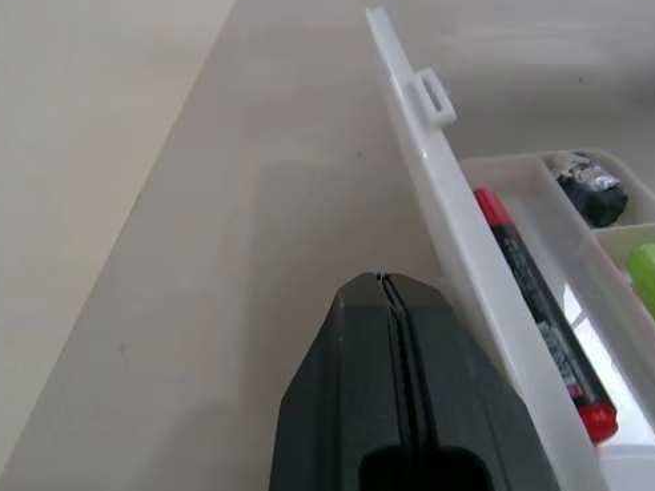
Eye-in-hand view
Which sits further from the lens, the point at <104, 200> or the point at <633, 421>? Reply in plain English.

The point at <104, 200>.

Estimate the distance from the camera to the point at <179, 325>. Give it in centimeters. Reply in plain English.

About 20.1 centimeters.

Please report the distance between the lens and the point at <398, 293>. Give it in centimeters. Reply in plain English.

It's roughly 8.1 centimeters from the lens.

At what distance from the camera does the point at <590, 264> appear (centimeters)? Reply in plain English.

Estimated at 20.2 centimeters.

